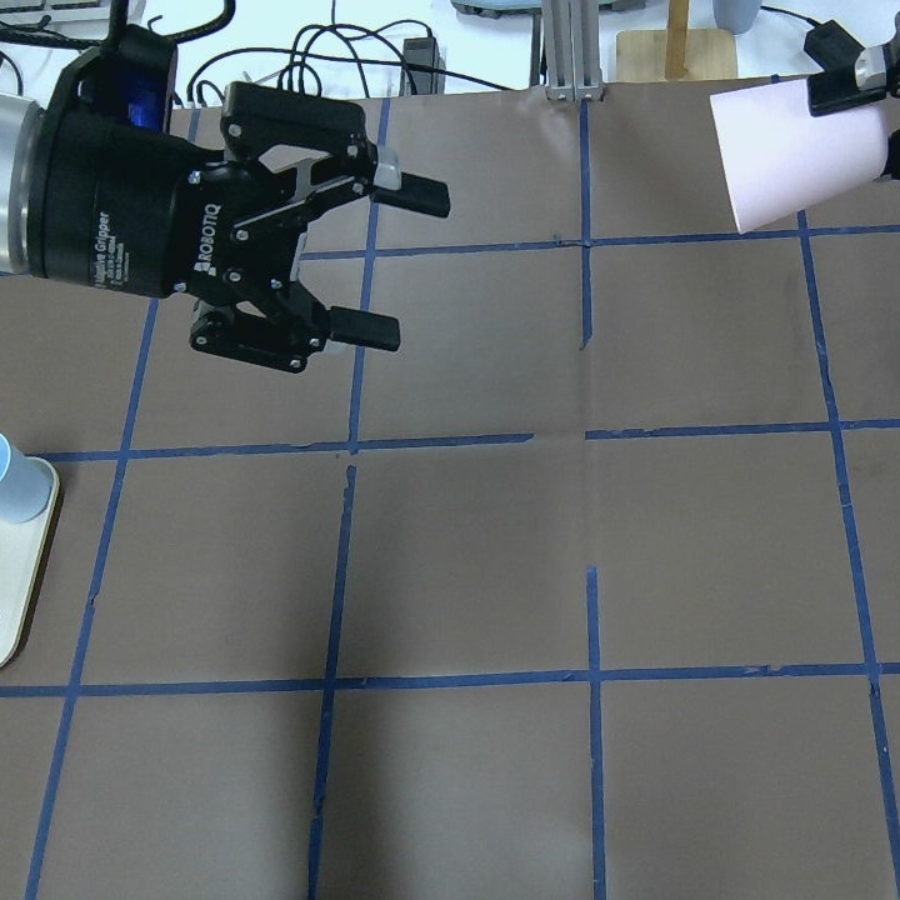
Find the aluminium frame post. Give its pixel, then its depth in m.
(571, 28), 0.972 m
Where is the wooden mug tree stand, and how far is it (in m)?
(674, 51), 1.141 m
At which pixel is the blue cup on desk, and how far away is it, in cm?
(733, 16), 117.9 cm
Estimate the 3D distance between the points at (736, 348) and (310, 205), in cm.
59.9
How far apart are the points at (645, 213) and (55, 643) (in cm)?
74.8
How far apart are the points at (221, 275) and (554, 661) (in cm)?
49.5
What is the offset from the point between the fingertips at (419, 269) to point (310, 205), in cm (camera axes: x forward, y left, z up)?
-5.9, 3.8, 1.6
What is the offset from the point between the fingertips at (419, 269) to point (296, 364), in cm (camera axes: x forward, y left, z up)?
1.9, 6.9, -4.7
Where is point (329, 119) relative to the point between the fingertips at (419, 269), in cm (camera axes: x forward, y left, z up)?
-6.4, 2.9, 5.3
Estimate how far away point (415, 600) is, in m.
0.826
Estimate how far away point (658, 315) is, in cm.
93.9
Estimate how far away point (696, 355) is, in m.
0.914
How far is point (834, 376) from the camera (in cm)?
89.9
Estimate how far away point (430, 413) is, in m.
0.903
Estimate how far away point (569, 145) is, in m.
1.040
